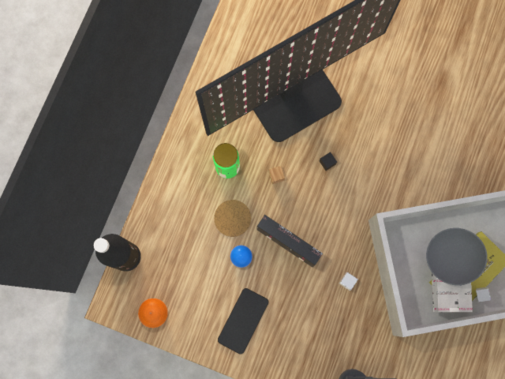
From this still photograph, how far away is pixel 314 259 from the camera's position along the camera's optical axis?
5.492ft

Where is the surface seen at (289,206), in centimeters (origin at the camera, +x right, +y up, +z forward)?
(9.7, -4.5, 178.0)

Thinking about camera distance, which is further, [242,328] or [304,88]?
[304,88]

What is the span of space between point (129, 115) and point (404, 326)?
4.235ft

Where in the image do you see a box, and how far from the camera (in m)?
(289, 241), 1.682 m

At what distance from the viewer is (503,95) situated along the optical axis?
1.835 metres

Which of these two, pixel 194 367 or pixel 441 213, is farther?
pixel 194 367

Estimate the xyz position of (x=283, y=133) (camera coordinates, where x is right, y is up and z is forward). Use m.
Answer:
(0.083, 0.151, 1.806)

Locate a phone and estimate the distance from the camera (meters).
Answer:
(243, 320), 1.719 meters

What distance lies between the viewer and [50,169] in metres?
1.880

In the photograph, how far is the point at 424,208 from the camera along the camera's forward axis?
165.8 centimetres

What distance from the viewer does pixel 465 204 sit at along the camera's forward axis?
168.4 cm

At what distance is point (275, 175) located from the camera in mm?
1763

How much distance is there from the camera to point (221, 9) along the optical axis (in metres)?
1.881

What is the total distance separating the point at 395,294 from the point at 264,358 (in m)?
0.369

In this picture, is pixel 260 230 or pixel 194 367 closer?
pixel 260 230

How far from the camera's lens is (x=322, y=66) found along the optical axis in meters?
1.680

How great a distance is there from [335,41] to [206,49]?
0.445 meters

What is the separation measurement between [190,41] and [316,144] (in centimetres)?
118.1
